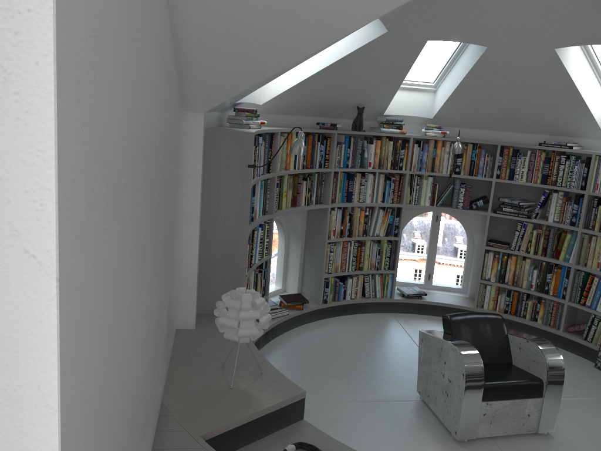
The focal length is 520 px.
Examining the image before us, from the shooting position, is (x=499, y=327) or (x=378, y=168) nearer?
(x=499, y=327)

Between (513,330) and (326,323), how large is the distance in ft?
6.46

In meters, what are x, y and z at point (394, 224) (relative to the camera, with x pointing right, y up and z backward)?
(1.06, -0.17, -5.89)

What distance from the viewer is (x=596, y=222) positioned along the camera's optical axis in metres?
5.16

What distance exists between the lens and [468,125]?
591cm

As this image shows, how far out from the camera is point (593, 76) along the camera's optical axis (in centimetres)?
491

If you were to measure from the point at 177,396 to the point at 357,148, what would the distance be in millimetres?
3432

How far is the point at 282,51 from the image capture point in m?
2.55

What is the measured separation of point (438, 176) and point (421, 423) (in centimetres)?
302

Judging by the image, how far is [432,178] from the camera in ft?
19.1

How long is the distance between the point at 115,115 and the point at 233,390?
2082 mm

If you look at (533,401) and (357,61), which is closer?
(533,401)

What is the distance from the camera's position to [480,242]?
613cm

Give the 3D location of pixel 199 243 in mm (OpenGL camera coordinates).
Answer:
(-725, -245, -3745)

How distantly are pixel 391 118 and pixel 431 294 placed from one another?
7.21 ft

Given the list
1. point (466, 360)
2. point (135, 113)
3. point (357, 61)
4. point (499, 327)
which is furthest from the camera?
point (357, 61)

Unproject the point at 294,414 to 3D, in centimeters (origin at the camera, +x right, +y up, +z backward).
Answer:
(-3, -114, -289)

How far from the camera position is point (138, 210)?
1597mm

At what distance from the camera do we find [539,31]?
438cm

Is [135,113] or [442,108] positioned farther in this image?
[442,108]

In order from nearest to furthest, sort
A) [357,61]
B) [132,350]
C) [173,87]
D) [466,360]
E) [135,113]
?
[135,113], [132,350], [173,87], [466,360], [357,61]

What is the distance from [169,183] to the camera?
8.43 ft

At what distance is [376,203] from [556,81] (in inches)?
83.2
